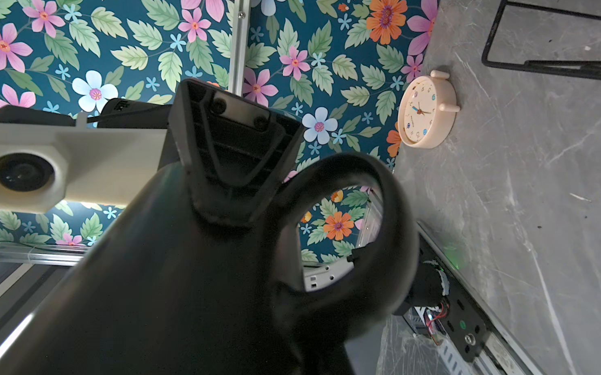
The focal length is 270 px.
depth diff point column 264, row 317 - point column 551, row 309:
-23.3 cm.
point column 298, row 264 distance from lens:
9.7 cm.
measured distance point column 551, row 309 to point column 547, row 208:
10.0 cm.
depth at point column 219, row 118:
13.5 cm.
